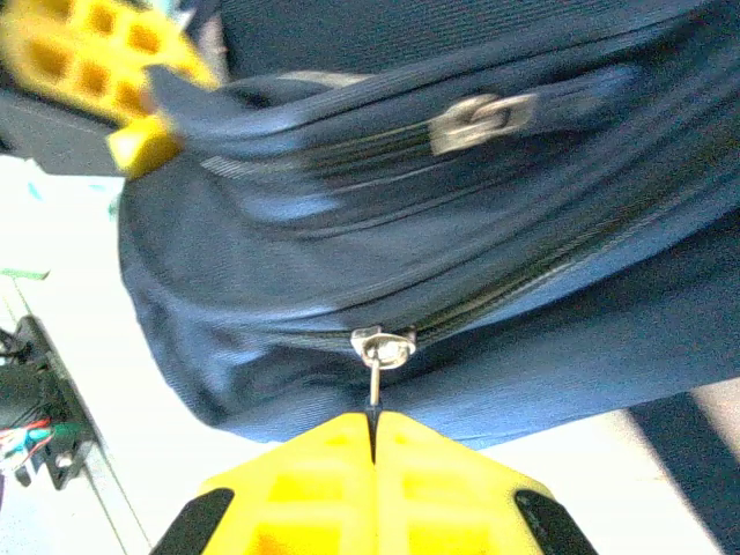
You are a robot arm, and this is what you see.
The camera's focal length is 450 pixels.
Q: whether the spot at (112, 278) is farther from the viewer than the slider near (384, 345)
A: yes
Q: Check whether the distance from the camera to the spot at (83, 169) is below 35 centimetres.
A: yes
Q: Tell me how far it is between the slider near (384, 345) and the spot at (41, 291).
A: The distance is about 0.534 metres.
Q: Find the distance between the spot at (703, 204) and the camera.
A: About 0.102 metres from the camera.
